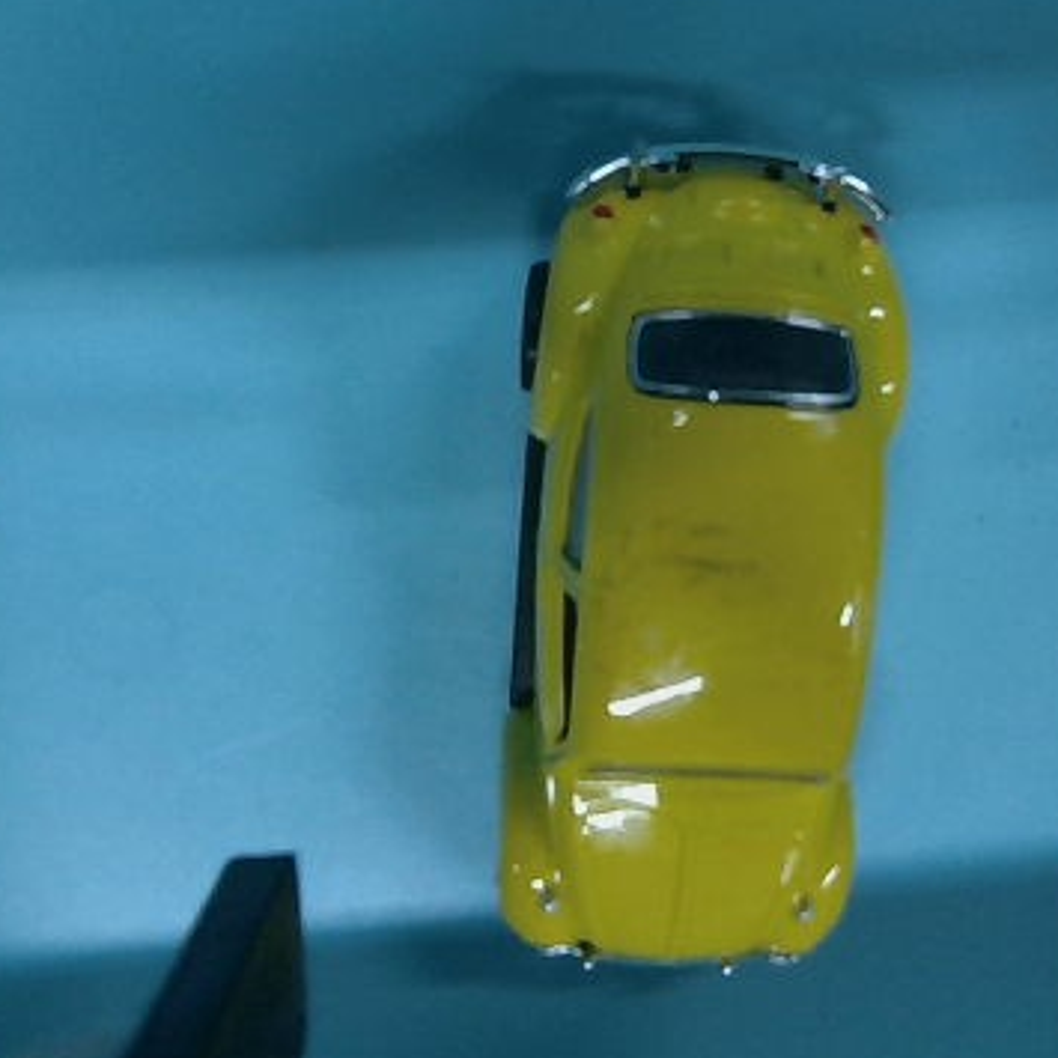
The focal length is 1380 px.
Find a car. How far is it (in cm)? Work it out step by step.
Pixel: (713, 341)
Edge pixels: (689, 962), (722, 146)
Size in pixels = sqrt((722 - 689)^2 + (962 - 146)^2) = 817 px
Physical size ≈ 9.4 cm
Depth = focal length * physical size / size in pixels = 1380 * 9.4 / 817 = 15.9 cm
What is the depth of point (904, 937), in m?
0.204
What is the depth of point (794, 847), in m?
0.154
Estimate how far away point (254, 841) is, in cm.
19.6
